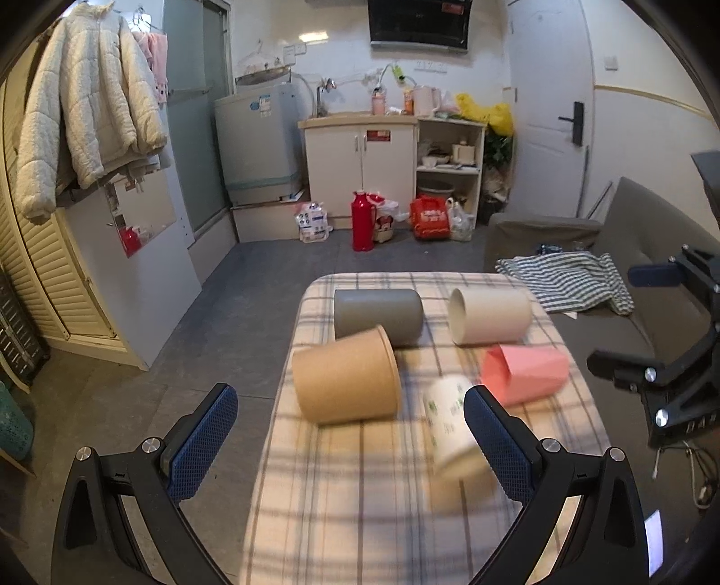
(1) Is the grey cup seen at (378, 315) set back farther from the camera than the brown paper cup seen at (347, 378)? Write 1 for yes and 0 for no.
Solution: 1
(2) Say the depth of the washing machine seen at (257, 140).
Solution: ~145.5 centimetres
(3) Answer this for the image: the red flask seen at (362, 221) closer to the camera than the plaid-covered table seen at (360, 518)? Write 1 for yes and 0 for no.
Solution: 0
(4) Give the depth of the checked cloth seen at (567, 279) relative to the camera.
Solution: ~71.8 centimetres
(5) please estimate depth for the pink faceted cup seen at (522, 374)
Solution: ~23.0 centimetres
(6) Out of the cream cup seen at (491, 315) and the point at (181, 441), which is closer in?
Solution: The point at (181, 441)
